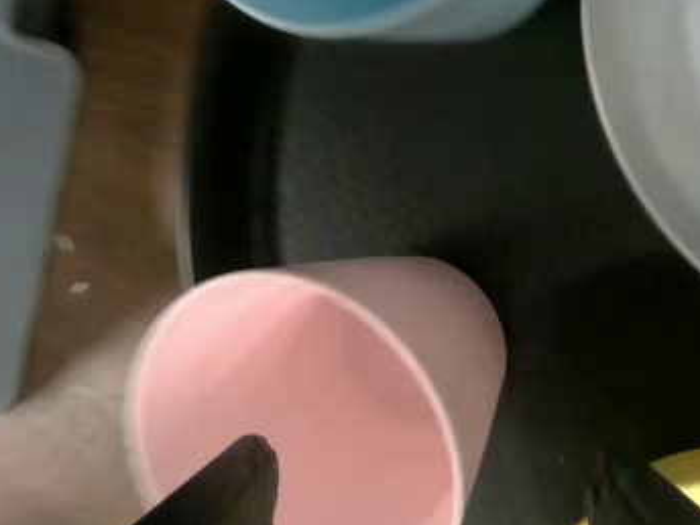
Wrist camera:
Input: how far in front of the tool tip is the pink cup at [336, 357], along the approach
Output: 79 mm
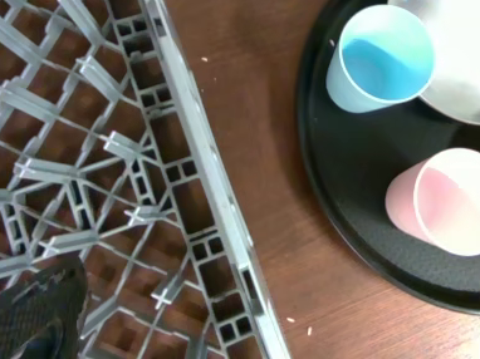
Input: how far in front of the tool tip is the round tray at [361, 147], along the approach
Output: 264 mm
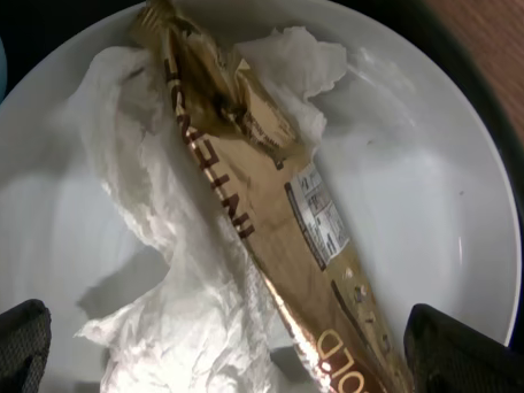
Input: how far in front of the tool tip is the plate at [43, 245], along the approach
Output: 44 mm
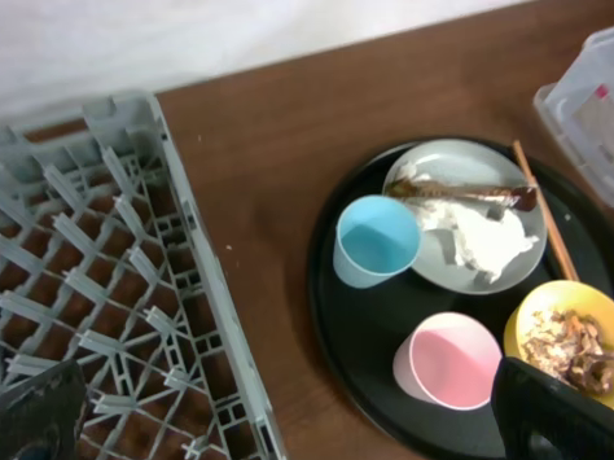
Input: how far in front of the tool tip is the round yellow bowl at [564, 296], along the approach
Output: 281 mm
